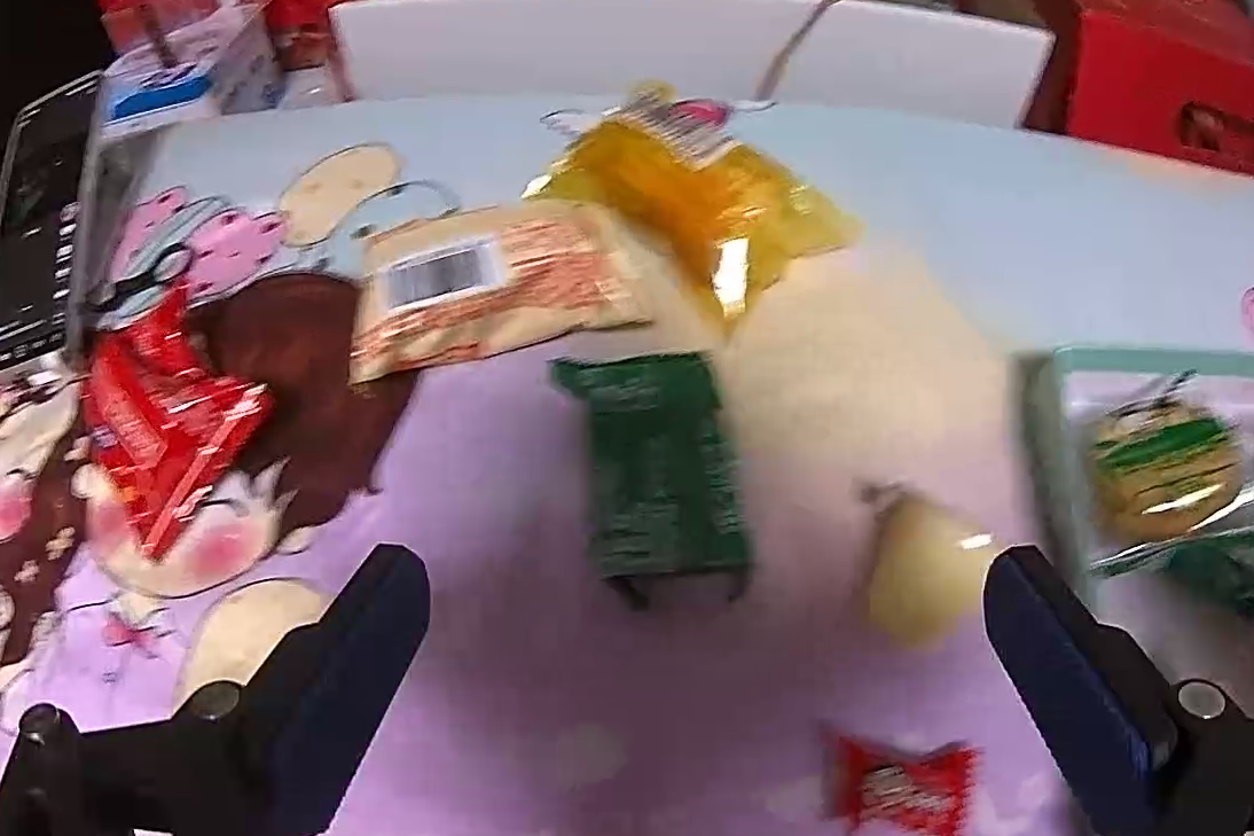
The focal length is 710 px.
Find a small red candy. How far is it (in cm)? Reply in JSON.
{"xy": [898, 787], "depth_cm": 14.8}
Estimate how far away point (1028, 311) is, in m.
0.262
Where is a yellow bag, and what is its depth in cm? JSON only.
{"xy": [706, 205], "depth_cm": 23.6}
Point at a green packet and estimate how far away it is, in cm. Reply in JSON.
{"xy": [663, 481], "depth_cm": 18.9}
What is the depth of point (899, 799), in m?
0.146
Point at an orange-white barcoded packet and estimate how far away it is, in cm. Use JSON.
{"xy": [500, 291], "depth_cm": 21.4}
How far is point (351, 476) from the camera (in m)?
0.207
